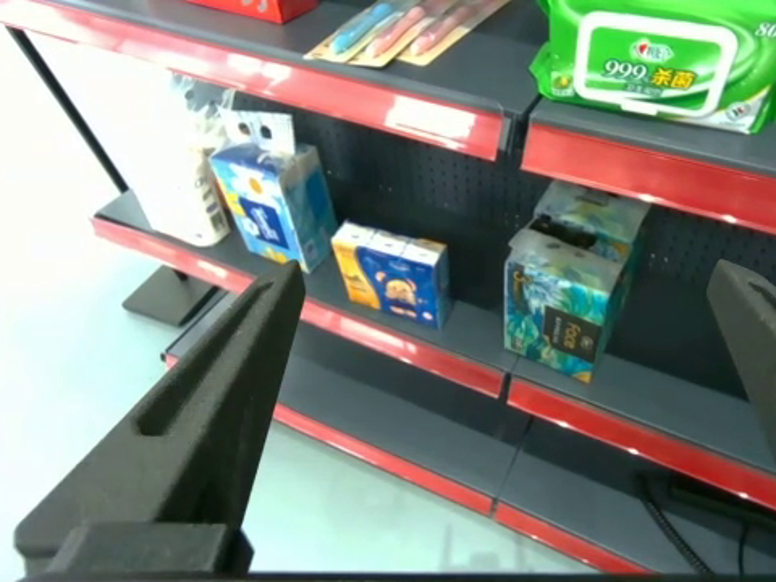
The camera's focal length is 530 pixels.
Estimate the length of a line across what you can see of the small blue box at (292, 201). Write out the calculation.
Actual size ~ 15.7 cm
Edge pixels: (234, 219), (327, 192)
Apparent size = sqrt((327 - 234)**2 + (219 - 192)**2) = 97 px
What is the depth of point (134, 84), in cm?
71.9
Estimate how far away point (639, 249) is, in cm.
73.9
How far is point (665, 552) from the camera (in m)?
0.91
